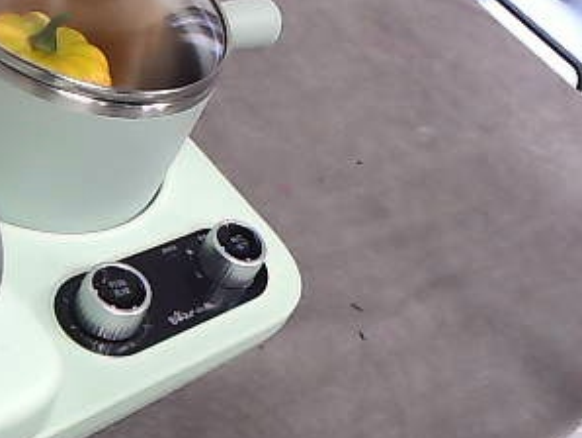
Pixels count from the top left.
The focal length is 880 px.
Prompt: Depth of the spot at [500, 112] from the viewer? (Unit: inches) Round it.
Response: Roughly 35 inches.

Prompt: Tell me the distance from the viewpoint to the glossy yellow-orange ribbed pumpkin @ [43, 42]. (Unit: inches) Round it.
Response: About 16 inches.

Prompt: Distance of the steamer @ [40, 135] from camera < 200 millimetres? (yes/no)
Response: No.

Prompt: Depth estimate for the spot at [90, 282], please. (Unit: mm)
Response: About 397 millimetres from the camera.

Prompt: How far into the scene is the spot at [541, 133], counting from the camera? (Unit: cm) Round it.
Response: Approximately 89 centimetres.

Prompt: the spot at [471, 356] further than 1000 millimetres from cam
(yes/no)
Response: No.

